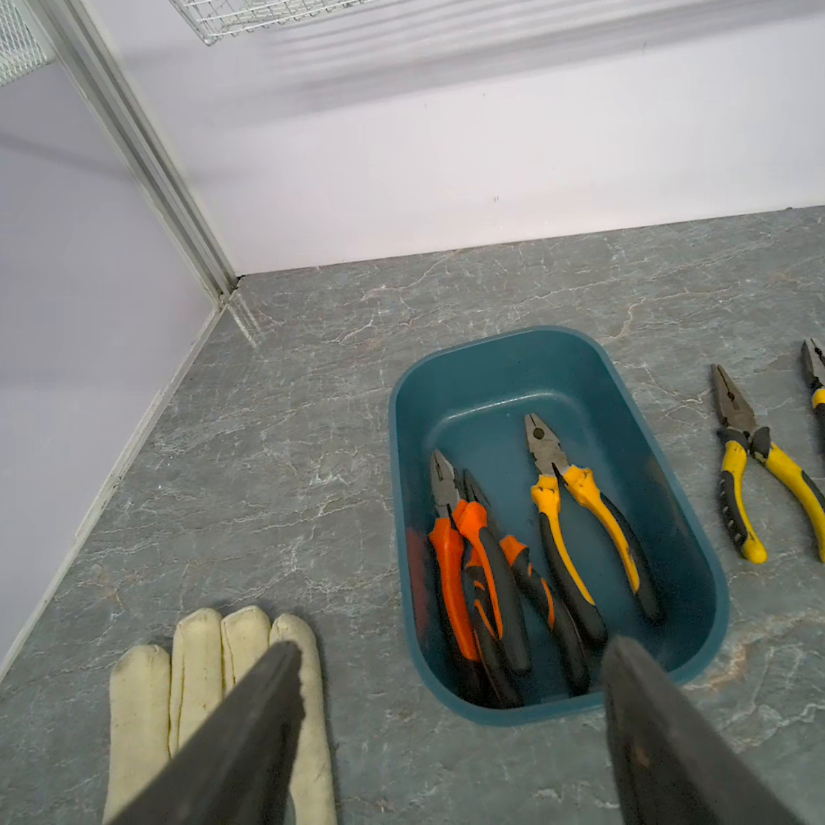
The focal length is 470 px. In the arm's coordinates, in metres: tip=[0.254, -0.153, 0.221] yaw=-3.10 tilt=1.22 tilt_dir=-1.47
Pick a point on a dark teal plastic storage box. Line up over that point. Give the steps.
Dark teal plastic storage box: pixel (497, 388)
Spot straight below the gripper: (506, 792)
Offset right in the picture ≈ 0.018 m
Offset up in the picture ≈ 0.256 m
Picture right, in the arm's axes = (cos(yaw), sin(yaw)) = (cos(-3.10), sin(-3.10)) = (-0.999, -0.042)
Picture up, in the arm's axes = (-sin(yaw), cos(yaw)) = (0.042, -0.999)
Move = offset right · picture right + offset up · picture up = 0.018 · (-0.999, -0.042) + 0.256 · (0.042, -0.999) = (-0.007, -0.257) m
New position = tip + move = (0.254, -0.153) + (-0.007, -0.257) = (0.247, -0.410) m
Length of the move = √((-0.007)² + (-0.257)²) = 0.257 m
Lined up before moving (within 0.02 m)? 0.257 ≥ 0.02, so no
